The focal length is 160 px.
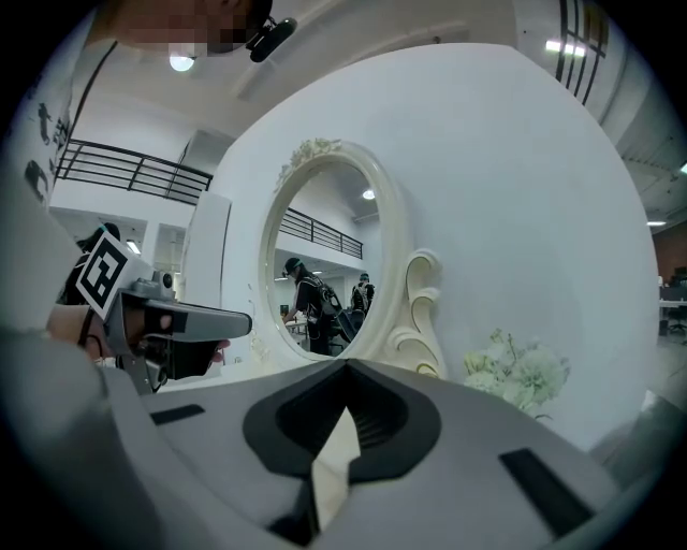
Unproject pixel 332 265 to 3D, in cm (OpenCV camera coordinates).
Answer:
(-3.4, -2.7, 40.3)

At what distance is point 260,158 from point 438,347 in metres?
1.268

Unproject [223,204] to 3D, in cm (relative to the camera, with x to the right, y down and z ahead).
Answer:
(-97.1, -57.6, 105.2)

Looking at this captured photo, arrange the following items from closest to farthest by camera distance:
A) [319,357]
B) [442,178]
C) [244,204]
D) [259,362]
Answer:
[442,178] < [319,357] < [259,362] < [244,204]

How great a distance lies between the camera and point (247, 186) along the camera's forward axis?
889 millimetres

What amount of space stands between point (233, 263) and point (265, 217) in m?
0.513

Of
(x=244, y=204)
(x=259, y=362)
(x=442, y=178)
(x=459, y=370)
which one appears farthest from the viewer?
(x=244, y=204)

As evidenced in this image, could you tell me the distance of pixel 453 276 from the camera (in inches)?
9.29

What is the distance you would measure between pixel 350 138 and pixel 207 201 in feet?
3.989

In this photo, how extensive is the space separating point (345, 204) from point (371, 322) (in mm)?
296

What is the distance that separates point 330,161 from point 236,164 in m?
1.586

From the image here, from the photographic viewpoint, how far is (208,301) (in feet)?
3.084

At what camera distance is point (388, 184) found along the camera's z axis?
0.929ft

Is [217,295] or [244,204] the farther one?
[217,295]

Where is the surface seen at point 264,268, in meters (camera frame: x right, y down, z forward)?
(-0.297, -0.032, 0.558)

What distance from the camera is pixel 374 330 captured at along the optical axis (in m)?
0.275

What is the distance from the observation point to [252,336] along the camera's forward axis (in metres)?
0.538

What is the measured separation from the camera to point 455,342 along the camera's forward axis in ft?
0.724

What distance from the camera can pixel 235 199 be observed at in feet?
3.378

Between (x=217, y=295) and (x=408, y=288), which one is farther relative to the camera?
(x=217, y=295)

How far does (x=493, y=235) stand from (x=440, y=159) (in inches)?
7.15

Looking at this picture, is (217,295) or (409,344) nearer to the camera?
(409,344)

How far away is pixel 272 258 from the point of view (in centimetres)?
57.4
